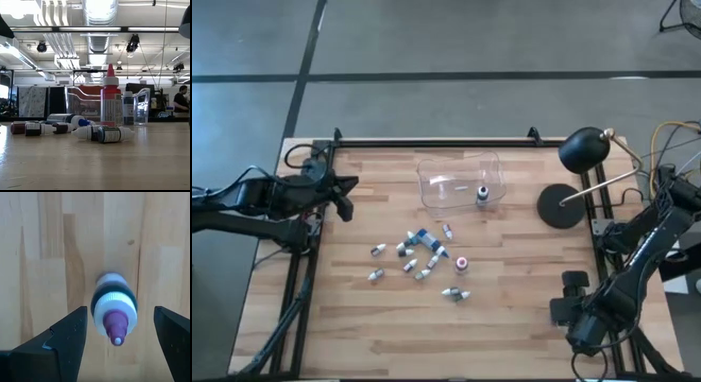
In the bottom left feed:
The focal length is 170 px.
(1) Lateral offset, tool tip to the single dropper bottle at [113, 306]? (Unit: centimeters)
Solution: 0.7 cm to the left.
(2) In gripper-forward terms, how far away is the single dropper bottle at [113, 306] from the tips? (Unit: centimeters)
Solution: ~0.6 cm.
